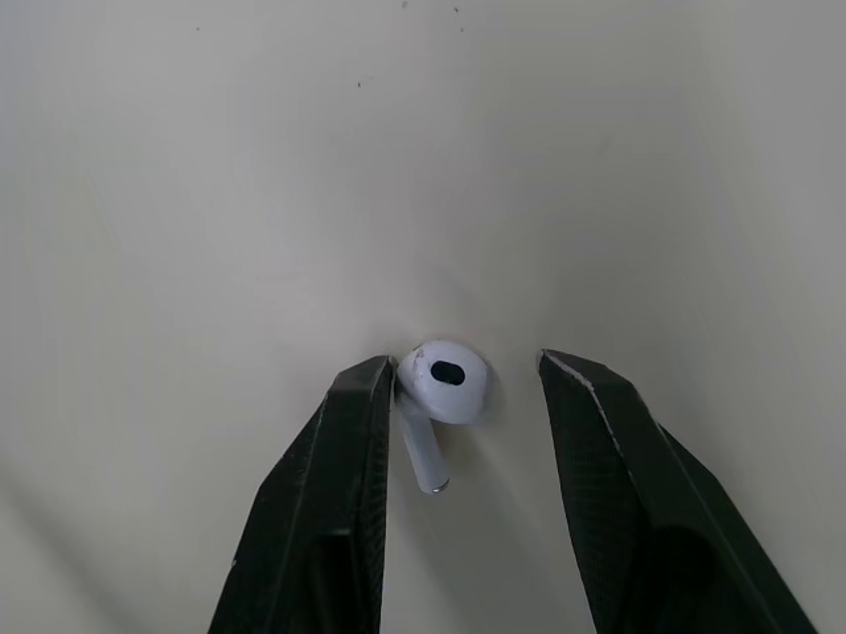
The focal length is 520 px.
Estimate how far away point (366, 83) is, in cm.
10.2
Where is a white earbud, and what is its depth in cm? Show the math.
Location: (442, 386)
Opposite edges: (433, 492), (446, 340)
Size in the image = sqrt((446 - 433)^2 + (492 - 340)^2) = 153 px
True size ≈ 3.2 cm
Depth = focal length * true size / size in the image = 520 * 3.2 / 153 = 10.9 cm
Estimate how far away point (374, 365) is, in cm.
8.8
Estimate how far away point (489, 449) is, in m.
0.113
